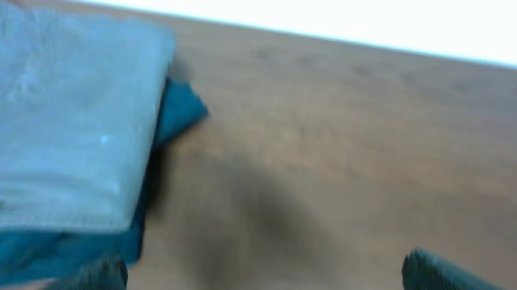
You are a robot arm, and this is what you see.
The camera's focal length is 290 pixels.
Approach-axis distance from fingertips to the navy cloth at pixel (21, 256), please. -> 12.2 cm
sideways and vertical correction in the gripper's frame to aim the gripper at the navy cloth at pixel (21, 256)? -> 21.6 cm left, 11.5 cm down
